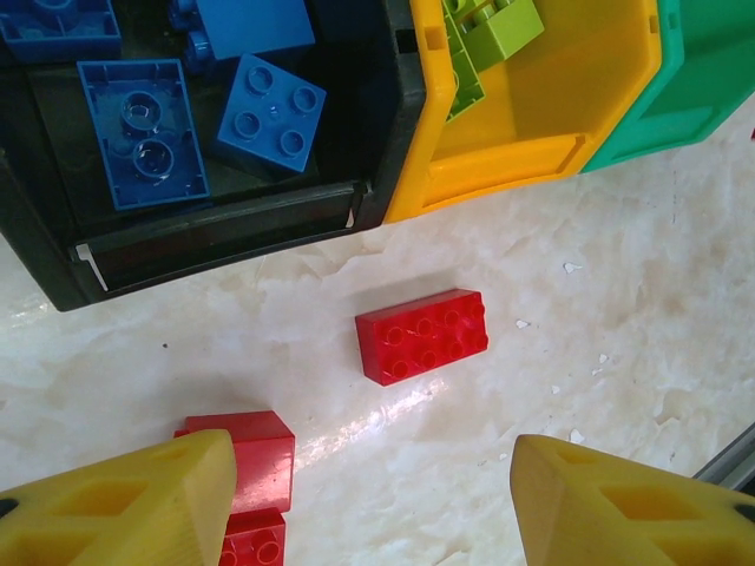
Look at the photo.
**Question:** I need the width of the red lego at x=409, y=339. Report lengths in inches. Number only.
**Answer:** 1.3

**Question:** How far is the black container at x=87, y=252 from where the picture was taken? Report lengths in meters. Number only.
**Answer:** 0.134

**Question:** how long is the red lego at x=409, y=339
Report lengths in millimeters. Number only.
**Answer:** 66

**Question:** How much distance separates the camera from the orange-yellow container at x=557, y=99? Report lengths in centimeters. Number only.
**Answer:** 23.1

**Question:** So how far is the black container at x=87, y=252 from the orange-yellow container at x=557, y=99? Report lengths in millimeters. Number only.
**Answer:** 218

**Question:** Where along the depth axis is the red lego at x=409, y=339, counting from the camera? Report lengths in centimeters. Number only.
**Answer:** 22.0

